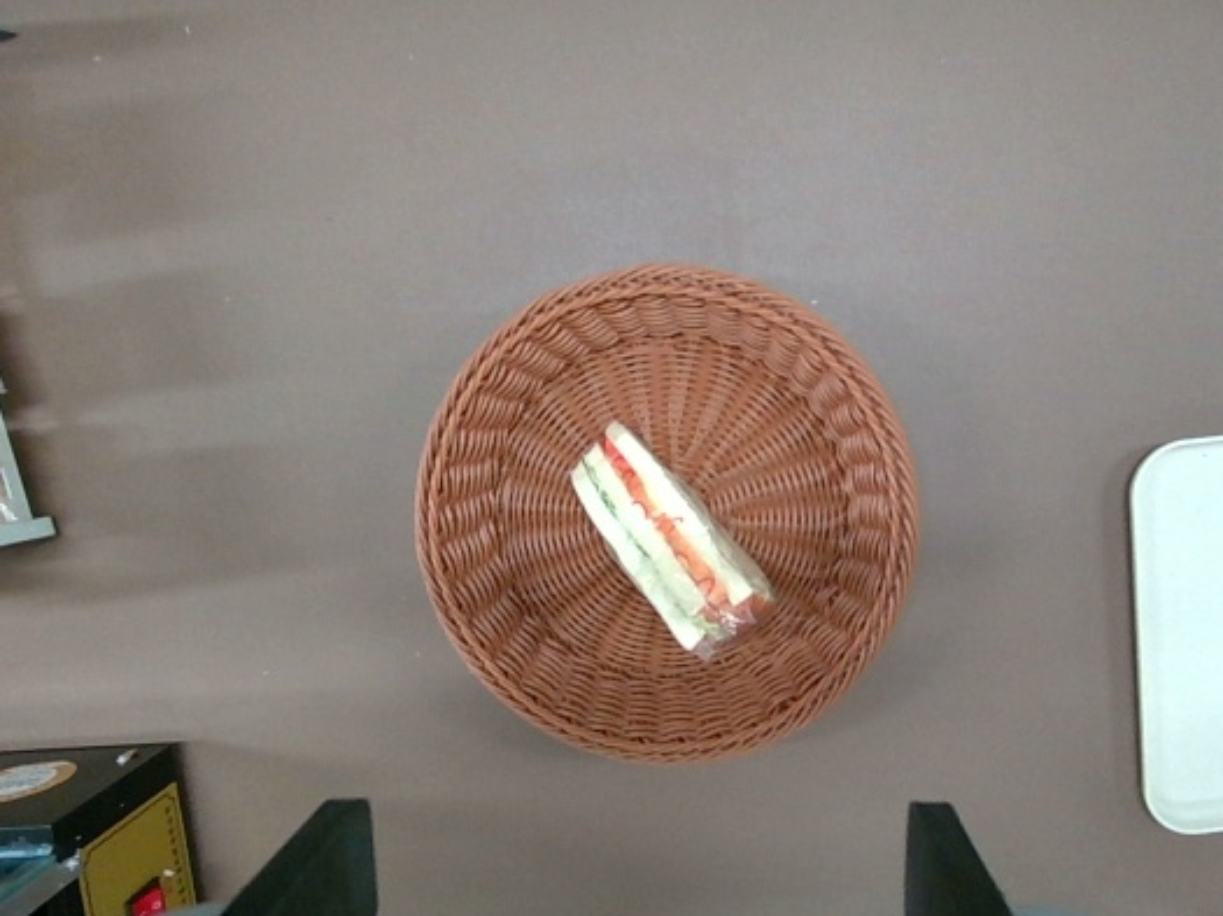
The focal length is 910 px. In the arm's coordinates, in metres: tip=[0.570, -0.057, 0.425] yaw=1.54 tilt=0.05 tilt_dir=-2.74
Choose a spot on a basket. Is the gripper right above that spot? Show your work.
Basket: at (746, 395)
Going straight down, the gripper lands at: (700, 551)
Offset right in the image ≈ 0.026 m
Offset up in the image ≈ 0.083 m
Image right, in the arm's axes = (cos(yaw), sin(yaw)) = (cos(1.54), sin(1.54)) = (0.031, 1.000)
Image up, in the arm's axes = (-sin(yaw), cos(yaw)) = (-1.000, 0.031)
Move = offset right * image right + offset up * image up = 0.026 * (0.031, 1.000) + 0.083 * (-1.000, 0.031) = (-0.082, 0.029) m
New position = tip + move = (0.570, -0.057) + (-0.082, 0.029) = (0.488, -0.028) m
Length of the move = sqrt((-0.082)^2 + 0.029^2) = 0.087 m
Lined up (within 0.02 m)? 0.087 >= 0.02, so no
